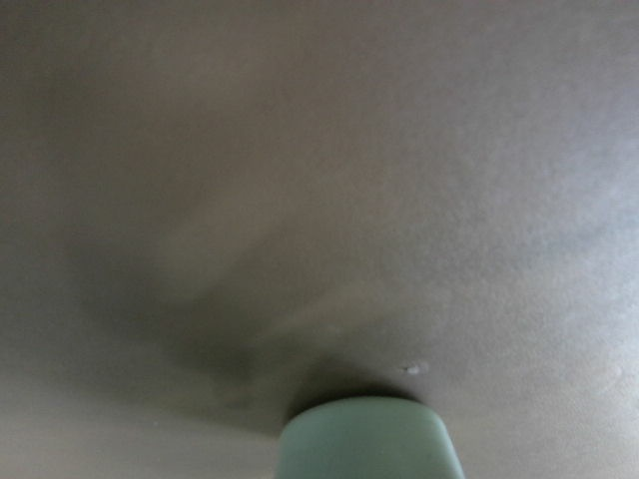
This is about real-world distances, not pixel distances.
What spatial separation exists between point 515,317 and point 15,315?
0.123 metres

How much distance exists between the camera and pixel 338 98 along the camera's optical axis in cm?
7.1

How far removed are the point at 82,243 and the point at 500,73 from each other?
3.22 inches

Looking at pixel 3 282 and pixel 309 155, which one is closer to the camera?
pixel 309 155

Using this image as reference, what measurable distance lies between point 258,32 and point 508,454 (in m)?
0.206

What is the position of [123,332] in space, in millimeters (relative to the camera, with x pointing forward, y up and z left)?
(116, -24, 50)

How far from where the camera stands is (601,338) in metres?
0.129

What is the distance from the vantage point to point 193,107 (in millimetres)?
70

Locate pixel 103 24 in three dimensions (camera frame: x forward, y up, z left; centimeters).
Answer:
(6.1, 2.8, 2.9)

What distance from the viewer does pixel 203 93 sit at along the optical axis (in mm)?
69

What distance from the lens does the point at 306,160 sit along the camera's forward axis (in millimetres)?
79

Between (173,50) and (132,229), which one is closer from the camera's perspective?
(173,50)

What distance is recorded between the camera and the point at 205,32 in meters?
0.062

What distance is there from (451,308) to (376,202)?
0.140 ft

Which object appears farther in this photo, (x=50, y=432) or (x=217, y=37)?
(x=50, y=432)

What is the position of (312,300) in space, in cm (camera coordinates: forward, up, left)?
(10.9, -1.5, 0.2)

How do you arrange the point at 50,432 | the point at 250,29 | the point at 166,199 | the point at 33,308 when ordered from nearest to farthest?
1. the point at 250,29
2. the point at 166,199
3. the point at 33,308
4. the point at 50,432

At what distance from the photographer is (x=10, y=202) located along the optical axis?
0.083m

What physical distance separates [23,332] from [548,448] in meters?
0.203

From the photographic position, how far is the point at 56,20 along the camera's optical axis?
6.0cm

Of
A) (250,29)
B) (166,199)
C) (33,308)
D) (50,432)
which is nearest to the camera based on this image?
(250,29)

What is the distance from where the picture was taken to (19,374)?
12.9cm
